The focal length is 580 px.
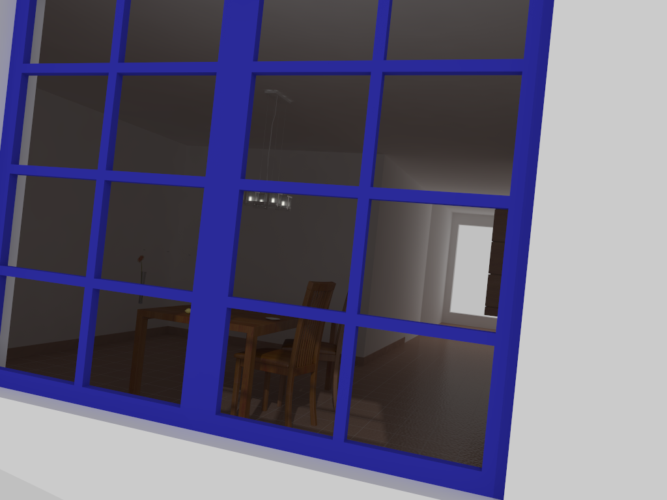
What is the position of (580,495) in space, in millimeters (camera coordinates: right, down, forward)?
(535, 534, 1254)

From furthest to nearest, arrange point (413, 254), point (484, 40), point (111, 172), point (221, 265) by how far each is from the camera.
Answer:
point (413, 254)
point (484, 40)
point (111, 172)
point (221, 265)

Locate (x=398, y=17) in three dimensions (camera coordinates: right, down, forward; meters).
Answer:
(0.33, -1.19, 2.95)

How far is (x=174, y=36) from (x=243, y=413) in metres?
2.41

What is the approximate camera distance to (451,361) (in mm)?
7800

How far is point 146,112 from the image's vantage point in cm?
585

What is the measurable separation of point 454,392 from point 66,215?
169 inches

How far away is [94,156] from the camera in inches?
239

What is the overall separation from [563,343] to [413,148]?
5151 mm

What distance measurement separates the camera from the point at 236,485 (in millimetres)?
1514

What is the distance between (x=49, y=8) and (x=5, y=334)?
7.18 feet

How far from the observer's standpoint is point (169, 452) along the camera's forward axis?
158 cm

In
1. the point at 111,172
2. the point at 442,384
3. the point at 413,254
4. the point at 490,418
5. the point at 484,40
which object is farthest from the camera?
the point at 413,254

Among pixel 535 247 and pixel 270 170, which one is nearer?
pixel 535 247

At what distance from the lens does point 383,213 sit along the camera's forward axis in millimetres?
7030

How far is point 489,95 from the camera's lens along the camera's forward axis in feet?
13.5

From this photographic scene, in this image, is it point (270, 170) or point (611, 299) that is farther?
point (270, 170)

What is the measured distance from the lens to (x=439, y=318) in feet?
41.5

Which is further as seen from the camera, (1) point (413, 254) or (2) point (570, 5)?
(1) point (413, 254)

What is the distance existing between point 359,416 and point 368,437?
0.50 meters

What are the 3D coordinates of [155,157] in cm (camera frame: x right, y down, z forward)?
(-217, -113, 703)

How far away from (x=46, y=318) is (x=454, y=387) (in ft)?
13.7

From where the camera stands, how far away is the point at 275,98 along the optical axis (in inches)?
186
